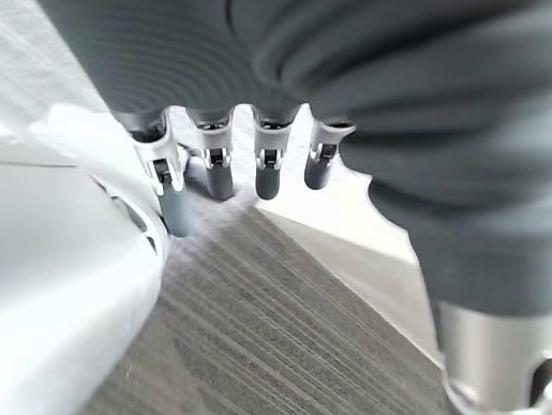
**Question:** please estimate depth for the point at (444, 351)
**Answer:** 105 mm.

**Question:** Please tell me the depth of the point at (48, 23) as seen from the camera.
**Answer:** 566 mm.

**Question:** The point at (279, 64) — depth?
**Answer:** 66 mm.

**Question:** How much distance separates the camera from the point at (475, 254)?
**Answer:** 63 mm.

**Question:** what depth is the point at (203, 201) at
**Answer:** 552 mm.

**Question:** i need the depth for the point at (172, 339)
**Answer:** 563 mm.

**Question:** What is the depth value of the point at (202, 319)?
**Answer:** 567 mm.

